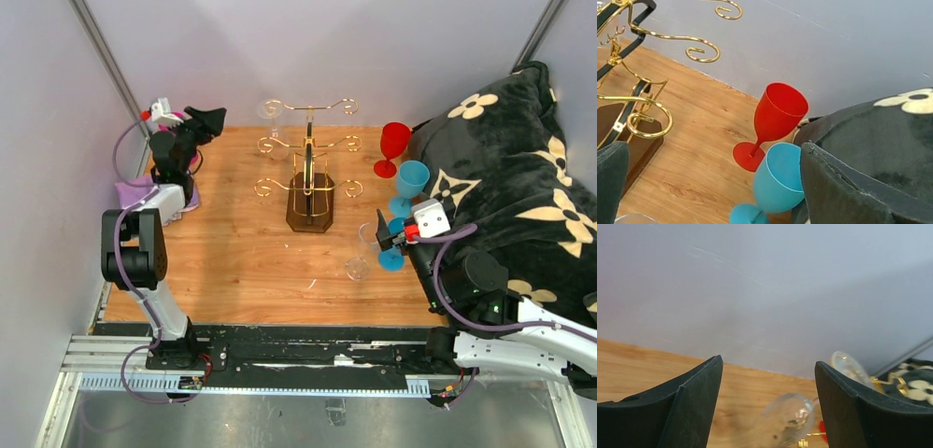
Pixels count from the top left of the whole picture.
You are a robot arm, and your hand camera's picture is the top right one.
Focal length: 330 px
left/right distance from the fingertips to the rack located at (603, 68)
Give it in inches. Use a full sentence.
Relative to the jaws, the side-to-side position of the rack located at (603, 68) is 6.1 inches to the left.

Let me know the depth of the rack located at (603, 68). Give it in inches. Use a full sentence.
The z-distance from the camera to the rack located at (603, 68) is 16.8 inches.

